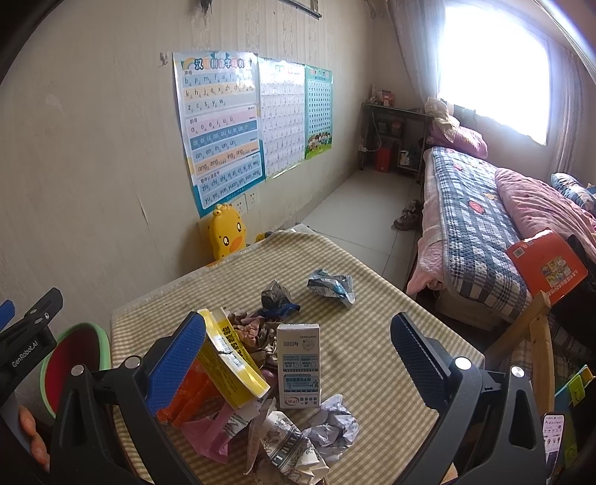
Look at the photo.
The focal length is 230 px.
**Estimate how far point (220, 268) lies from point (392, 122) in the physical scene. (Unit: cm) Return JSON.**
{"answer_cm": 243.1}

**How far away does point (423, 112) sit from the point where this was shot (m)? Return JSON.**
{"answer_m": 1.762}

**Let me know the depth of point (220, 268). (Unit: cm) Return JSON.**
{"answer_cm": 47.7}

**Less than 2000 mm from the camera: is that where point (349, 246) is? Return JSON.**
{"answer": true}

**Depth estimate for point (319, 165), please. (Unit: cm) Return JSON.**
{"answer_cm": 145.7}

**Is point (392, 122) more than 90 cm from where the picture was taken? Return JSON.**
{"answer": true}

